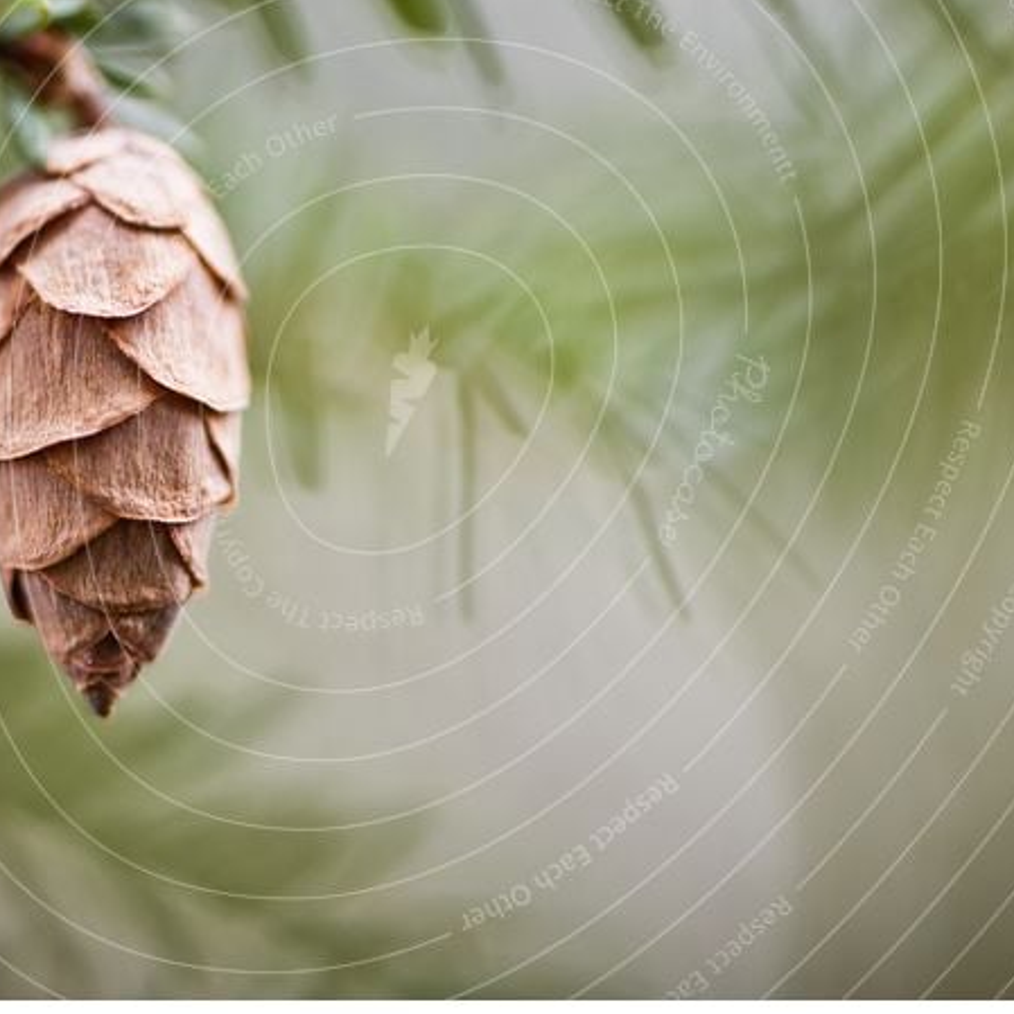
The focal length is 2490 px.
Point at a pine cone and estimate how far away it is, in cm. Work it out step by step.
Position in the image: (105, 396)
Opposite edges: (100, 712), (109, 129)
Span in pixels = √((109 − 100)² + (712 − 129)²) = 583 px
Physical span ≈ 2.1 cm
Depth = focal length × physical span / span in pixels = 2490 × 2.1 / 583 = 9.0 cm
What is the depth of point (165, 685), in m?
0.12
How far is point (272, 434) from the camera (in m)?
0.12
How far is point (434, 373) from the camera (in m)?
0.12
